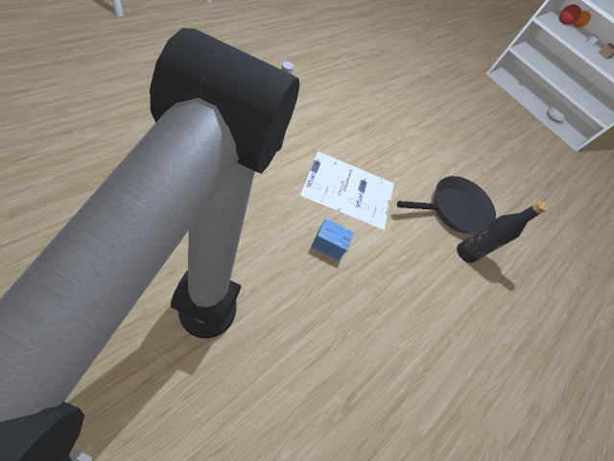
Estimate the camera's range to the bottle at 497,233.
Roughly 94 cm.
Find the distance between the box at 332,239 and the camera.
It's 91 cm away.
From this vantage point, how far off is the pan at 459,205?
It's 120 cm away.
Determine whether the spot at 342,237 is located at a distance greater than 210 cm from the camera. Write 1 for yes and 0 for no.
0
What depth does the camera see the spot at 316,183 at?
109 cm.
